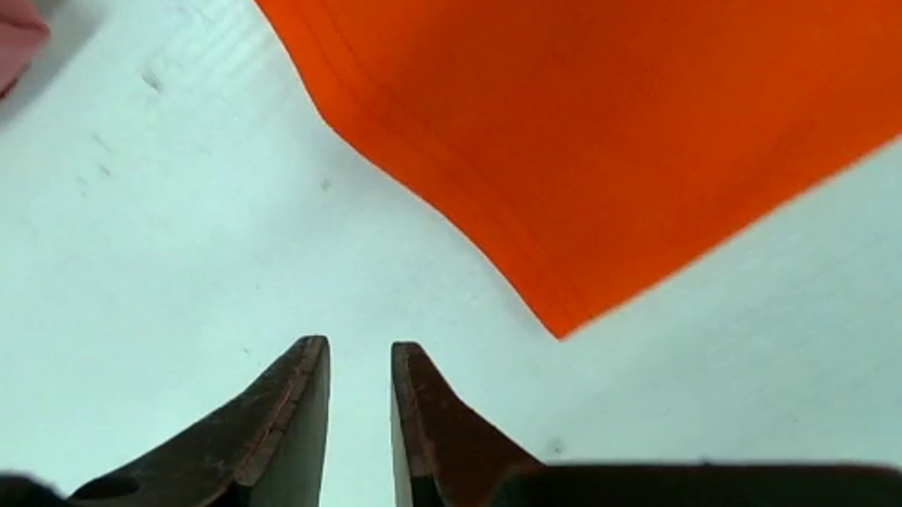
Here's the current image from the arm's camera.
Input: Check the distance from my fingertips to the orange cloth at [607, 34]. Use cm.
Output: 11.5cm
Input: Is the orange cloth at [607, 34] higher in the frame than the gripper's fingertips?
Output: yes
